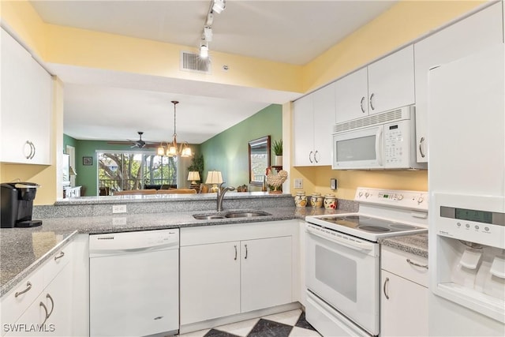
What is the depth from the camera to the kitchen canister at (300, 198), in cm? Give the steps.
Opposite edges: (300, 191), (300, 207)
Actual size across the line of sight ≈ 17.5 cm
Size in the image = 207 - 191 = 16 px
Focal length ≈ 270 px
Depth = focal length · actual size / size in the image = 270 · 17.5 / 16 = 295.3 cm
